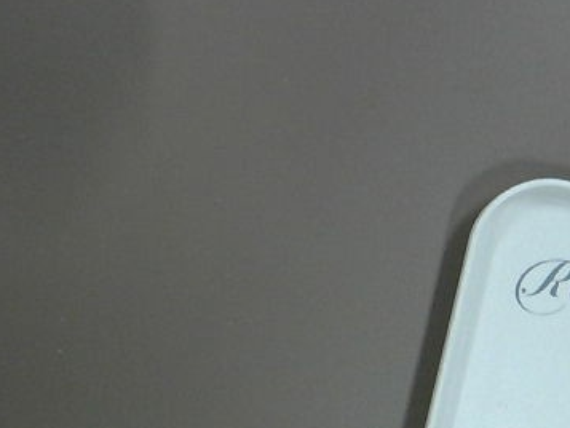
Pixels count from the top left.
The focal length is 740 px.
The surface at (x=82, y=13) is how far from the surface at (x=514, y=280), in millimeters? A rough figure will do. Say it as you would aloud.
two hundred thirty millimetres
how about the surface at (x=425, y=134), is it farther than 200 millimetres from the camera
yes
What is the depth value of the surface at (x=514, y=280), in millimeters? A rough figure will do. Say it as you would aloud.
three hundred forty-six millimetres
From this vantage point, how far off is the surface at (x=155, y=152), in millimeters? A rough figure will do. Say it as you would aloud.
three hundred thirty-two millimetres
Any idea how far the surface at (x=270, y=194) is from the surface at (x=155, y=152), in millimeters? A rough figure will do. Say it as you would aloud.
fifty-five millimetres
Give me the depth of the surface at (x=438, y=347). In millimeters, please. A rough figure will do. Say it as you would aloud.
three hundred forty-nine millimetres
